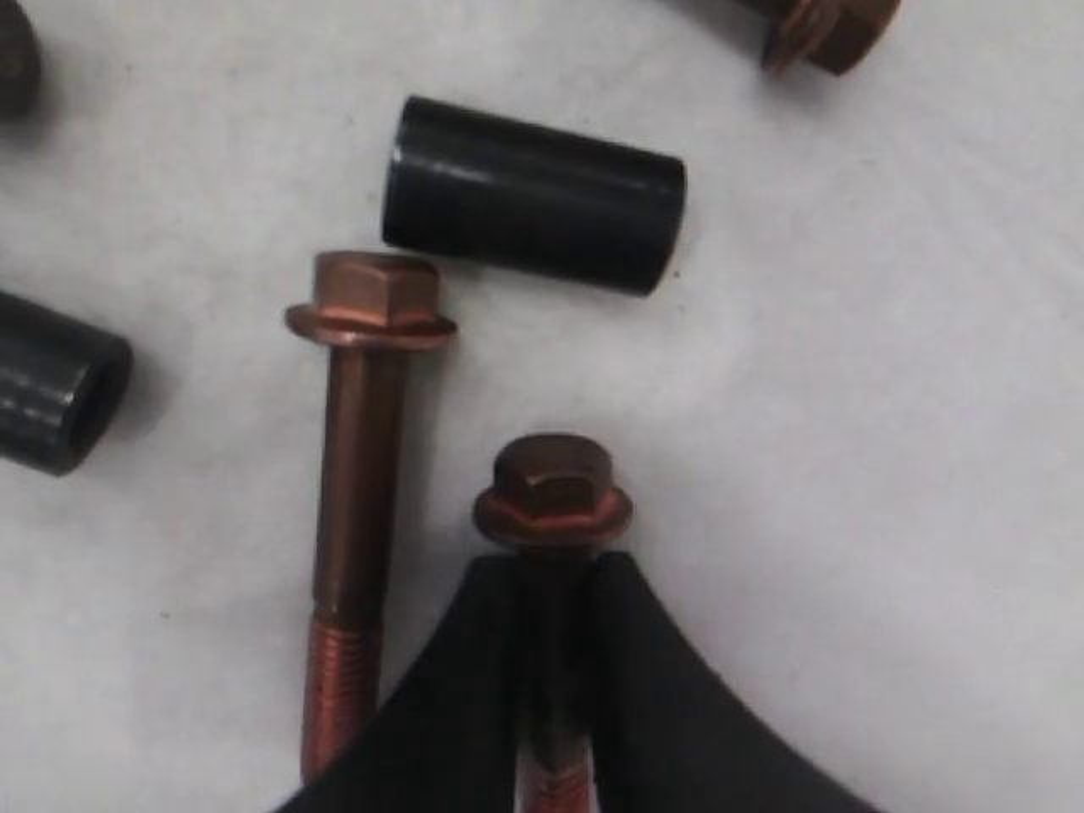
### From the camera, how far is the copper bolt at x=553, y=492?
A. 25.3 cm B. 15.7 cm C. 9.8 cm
C. 9.8 cm

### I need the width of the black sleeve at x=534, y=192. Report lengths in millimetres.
16 mm

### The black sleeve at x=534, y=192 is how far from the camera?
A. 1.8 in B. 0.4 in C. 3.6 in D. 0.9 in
C. 3.6 in

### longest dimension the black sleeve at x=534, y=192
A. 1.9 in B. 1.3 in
B. 1.3 in

